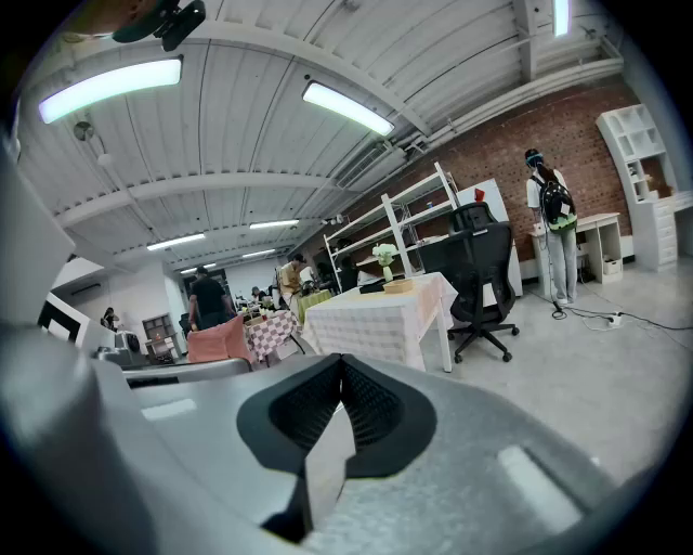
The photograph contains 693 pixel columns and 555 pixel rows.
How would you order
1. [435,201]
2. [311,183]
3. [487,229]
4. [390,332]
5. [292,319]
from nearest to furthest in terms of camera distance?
[390,332], [487,229], [292,319], [435,201], [311,183]

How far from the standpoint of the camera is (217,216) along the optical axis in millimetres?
2874

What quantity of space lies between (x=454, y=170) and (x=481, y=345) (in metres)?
2.590

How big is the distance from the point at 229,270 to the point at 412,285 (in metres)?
5.880

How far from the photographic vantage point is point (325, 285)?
459.4cm

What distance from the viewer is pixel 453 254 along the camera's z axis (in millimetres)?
947

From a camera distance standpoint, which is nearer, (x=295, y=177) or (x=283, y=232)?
(x=295, y=177)

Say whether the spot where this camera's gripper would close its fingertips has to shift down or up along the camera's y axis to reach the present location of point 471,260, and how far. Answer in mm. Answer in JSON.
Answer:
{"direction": "up", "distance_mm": 149}

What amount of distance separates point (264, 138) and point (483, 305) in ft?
9.358

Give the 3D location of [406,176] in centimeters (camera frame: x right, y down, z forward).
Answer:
(120.7, -189.5, 274.6)

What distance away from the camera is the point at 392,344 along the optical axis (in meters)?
0.694

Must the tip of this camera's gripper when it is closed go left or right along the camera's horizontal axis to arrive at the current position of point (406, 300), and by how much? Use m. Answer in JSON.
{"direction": "right", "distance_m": 0.271}

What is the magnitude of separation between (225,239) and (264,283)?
201.8 cm

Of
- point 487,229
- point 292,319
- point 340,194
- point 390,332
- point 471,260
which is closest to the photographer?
point 390,332

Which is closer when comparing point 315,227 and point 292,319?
point 292,319

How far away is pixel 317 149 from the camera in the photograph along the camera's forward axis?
7.101 ft

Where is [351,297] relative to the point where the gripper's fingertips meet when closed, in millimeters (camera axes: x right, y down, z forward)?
(62, 106, 1038)

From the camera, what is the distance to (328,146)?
2180 millimetres

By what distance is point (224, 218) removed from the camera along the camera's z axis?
121.65 inches

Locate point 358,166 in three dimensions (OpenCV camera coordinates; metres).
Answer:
(0.276, -1.946, 2.613)

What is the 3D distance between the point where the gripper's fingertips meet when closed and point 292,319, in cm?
215.9

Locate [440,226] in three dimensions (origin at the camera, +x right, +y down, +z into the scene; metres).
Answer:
(1.652, -0.839, 2.504)

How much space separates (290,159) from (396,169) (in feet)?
6.403

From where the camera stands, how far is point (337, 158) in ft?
8.330

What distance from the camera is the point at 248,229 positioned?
154.39 inches

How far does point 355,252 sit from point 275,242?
2994 mm

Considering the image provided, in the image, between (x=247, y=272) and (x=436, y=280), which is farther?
(x=247, y=272)
